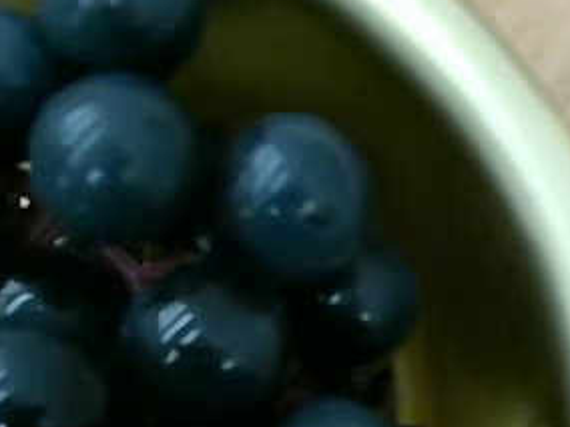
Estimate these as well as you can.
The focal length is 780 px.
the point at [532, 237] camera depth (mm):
90
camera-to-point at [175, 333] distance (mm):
92
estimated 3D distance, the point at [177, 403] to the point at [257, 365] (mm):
10
